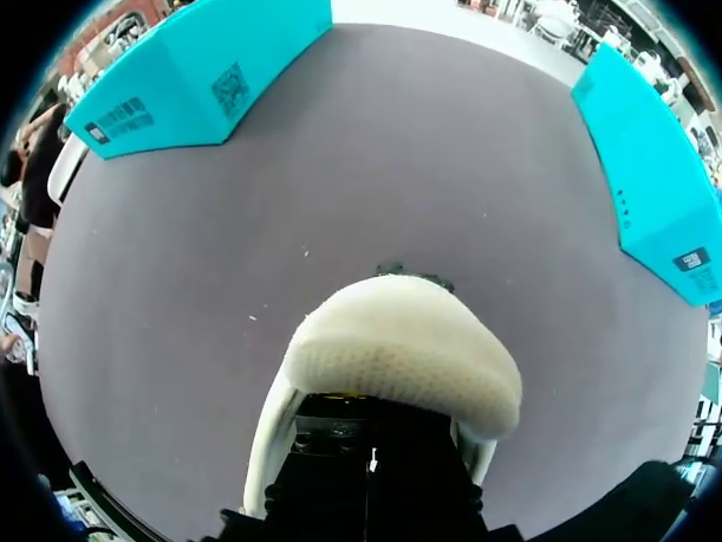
[request] How far away does the surface at (324,205) sit from the point where this was shot, in centimeters?
[reply] 16.6
[request] Is the surface at (215,156) more in the foreground than the surface at (555,251)? (yes/no)
[reply] No.
[request] Check whether the distance from the camera to the surface at (467,282) exceeds 7 cm. (yes/no)
[reply] Yes.
[request] Need depth of the surface at (495,136) from the camera. Give it in centimeters.
[reply] 18.1
[request] Tell me how far it is between the surface at (555,251) and the surface at (535,98). Give it in centimeters.
[reply] 22.6
